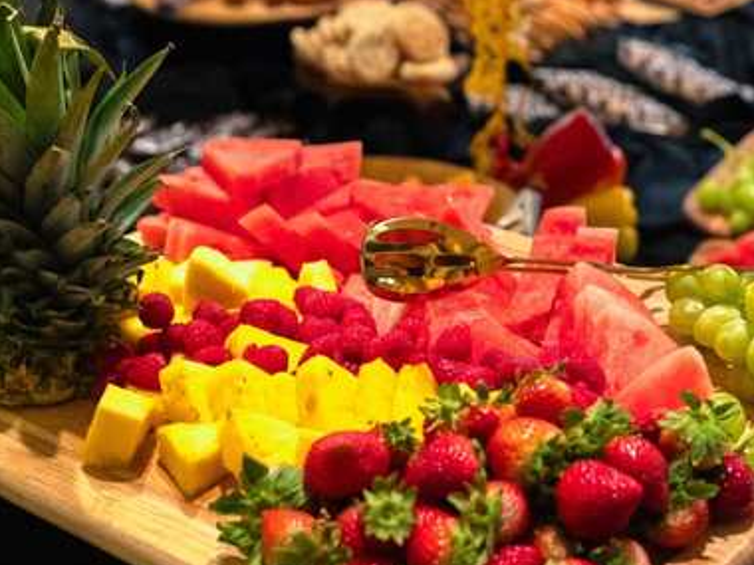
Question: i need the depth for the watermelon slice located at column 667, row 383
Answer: about 42.4 in

